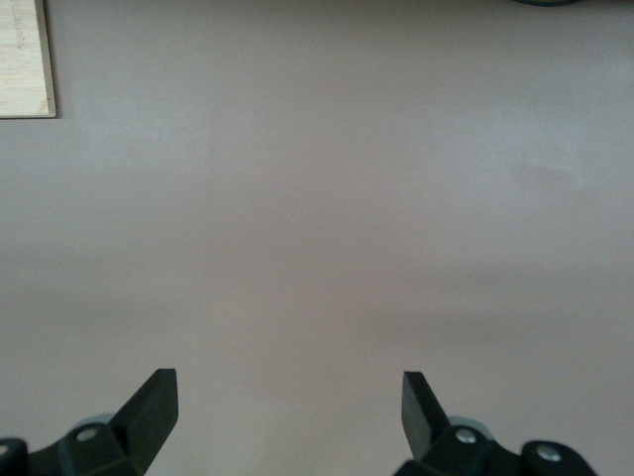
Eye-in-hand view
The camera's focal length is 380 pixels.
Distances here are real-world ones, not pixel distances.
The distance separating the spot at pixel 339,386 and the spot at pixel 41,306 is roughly 19.3 inches.
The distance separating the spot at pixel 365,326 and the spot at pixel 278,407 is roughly 7.8 inches.
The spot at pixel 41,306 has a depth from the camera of 23.5 inches.
